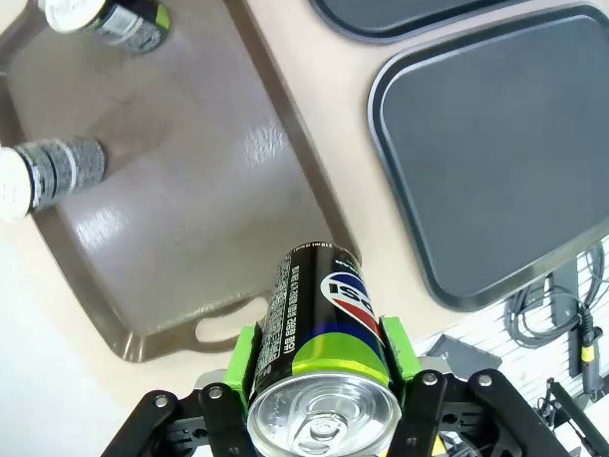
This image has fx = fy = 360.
Distance from the point at (383, 212) to the drink can at (318, 305) in millimetres? Answer in JSON.
Answer:
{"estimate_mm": 213}
what is distance of the drink can at (318, 305) to the camera
Measure in millimetres. Answer in JSON.
Answer:
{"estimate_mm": 133}
Looking at this photo, what's the depth of the point at (68, 240) in millimetres? Answer in JSON.
Answer:
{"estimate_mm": 328}
How far off is the point at (68, 240) from the point at (188, 54) in millimetres? Answer in JSON.
Answer:
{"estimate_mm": 228}
Can you tell how far the point at (383, 212) is from the camera in millimetres? Answer in JSON.
Answer:
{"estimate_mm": 330}
quick q: the point at (264, 300) under 200 millimetres from the cam? Answer in JSON.
Answer:
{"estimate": false}
I want to know how far the point at (354, 151) is from the camera. Measure in millimetres. Answer in JSON.
Answer:
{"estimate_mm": 312}
